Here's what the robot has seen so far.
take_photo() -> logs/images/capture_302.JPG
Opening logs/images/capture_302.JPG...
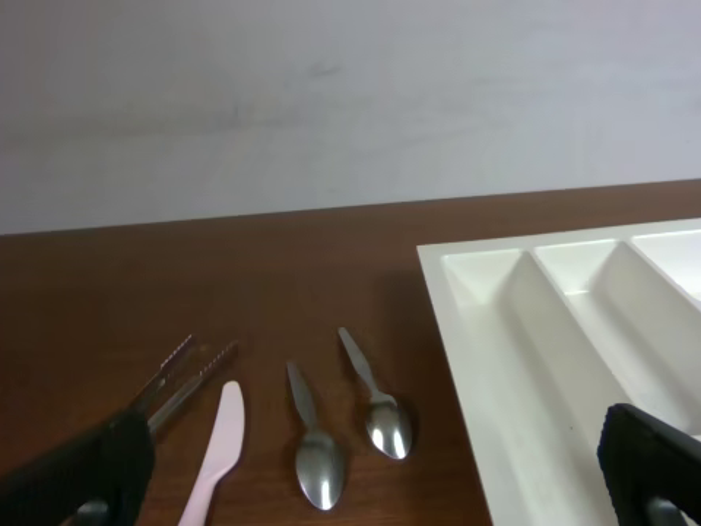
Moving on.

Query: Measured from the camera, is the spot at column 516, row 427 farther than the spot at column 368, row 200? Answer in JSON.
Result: {"value": false}
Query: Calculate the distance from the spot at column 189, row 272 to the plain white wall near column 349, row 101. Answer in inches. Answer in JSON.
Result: {"value_in": 10.5}
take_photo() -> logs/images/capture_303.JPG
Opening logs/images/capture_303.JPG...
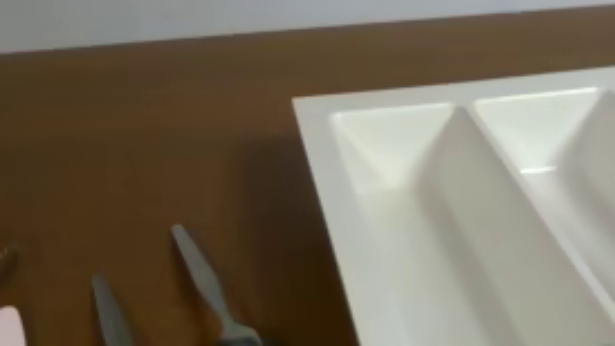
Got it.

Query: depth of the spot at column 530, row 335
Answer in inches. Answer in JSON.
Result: {"value_in": 12.8}
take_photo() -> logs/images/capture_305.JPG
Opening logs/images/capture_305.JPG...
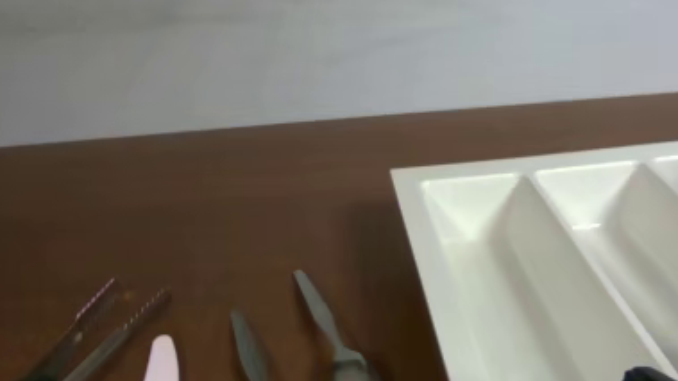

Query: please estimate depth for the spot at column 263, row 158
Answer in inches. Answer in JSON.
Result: {"value_in": 21.9}
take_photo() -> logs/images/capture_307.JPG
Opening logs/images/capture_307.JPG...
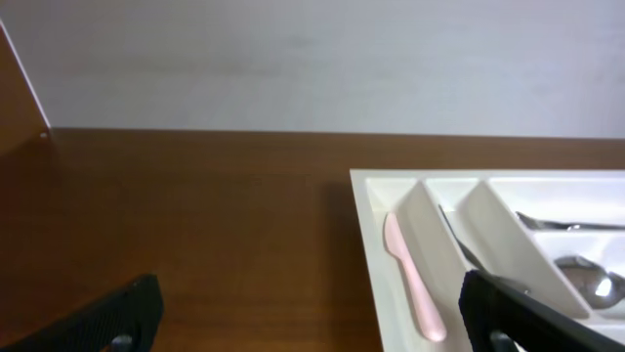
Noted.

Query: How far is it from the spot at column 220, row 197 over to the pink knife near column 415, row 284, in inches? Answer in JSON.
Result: {"value_in": 11.1}
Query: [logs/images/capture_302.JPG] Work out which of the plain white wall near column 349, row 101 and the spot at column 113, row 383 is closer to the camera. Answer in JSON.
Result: {"value": "spot at column 113, row 383"}
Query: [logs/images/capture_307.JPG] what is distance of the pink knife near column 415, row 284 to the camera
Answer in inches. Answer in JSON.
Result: {"value_in": 13.1}
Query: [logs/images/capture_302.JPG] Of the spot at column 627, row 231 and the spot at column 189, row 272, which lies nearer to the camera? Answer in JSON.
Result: {"value": "spot at column 627, row 231"}
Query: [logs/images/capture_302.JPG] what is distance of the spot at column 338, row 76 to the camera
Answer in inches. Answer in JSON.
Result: {"value_in": 21.6}
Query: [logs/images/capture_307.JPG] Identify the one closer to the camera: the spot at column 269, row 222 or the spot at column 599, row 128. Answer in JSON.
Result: {"value": "spot at column 269, row 222"}
